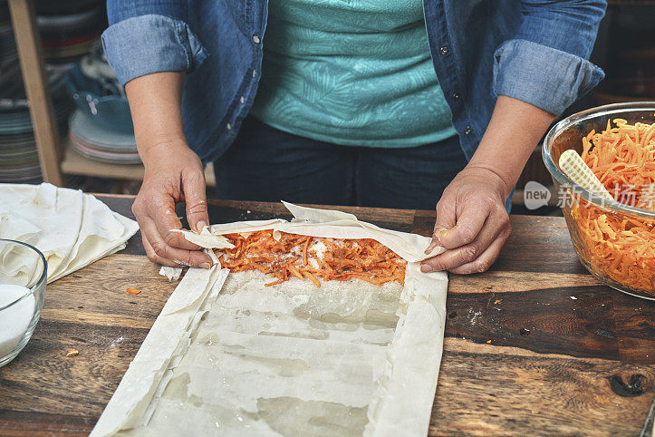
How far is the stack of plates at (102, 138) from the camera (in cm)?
242.8
